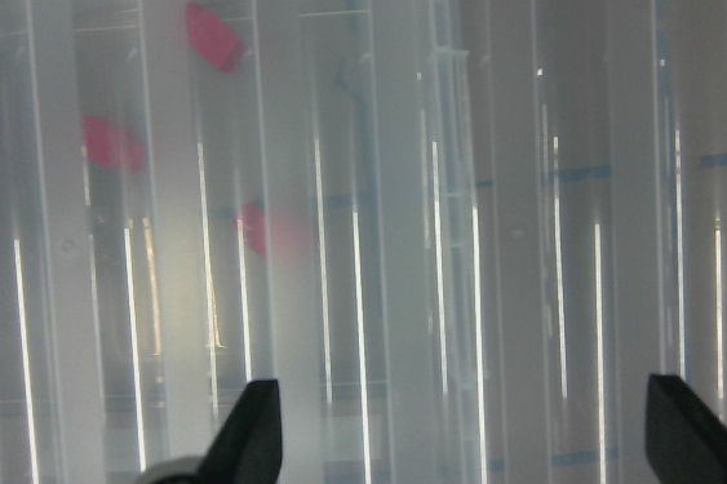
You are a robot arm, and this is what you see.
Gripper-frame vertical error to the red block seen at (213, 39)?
Up by 114 mm.
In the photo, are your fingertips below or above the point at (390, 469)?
Above.
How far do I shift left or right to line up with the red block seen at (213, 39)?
Left by 118 mm.
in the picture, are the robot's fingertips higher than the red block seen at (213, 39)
No.
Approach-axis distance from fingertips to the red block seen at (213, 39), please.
163 mm.
